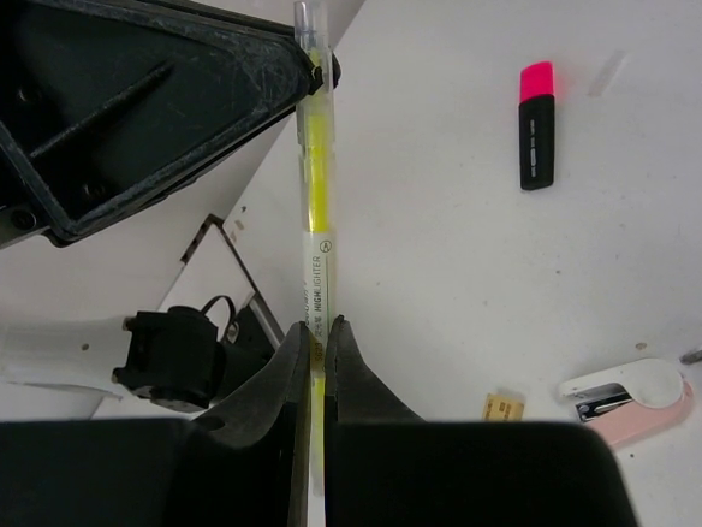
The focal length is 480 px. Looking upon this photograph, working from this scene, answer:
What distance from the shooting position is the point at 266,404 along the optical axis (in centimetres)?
8.2

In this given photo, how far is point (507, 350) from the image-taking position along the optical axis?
331mm

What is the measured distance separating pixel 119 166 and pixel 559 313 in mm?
279

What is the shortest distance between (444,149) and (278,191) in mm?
260

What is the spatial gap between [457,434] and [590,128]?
1.208 feet

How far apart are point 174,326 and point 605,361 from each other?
333mm

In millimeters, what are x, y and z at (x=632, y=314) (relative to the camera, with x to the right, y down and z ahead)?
(168, 31, 284)

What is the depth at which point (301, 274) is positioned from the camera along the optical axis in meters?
0.53

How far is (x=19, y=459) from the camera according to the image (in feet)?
0.10

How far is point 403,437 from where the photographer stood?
1.27 inches

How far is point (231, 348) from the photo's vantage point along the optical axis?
0.47m

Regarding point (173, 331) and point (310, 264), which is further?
point (173, 331)

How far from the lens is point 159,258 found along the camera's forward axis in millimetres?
735

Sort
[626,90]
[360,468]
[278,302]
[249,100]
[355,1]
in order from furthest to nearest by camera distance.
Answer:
[355,1] > [278,302] > [626,90] > [249,100] > [360,468]

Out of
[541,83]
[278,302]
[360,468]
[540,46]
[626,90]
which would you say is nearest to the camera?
[360,468]

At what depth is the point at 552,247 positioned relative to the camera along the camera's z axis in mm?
334

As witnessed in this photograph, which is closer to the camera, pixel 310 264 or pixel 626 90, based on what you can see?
pixel 310 264

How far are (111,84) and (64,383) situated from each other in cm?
35.9

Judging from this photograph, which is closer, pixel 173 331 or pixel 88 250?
pixel 173 331

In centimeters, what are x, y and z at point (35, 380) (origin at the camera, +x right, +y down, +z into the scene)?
(-26.7, 9.9, 39.0)

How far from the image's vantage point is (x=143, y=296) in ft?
2.48

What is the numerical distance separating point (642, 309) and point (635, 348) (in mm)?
23

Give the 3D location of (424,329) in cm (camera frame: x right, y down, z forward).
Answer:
(6.0, 5.3, 38.7)
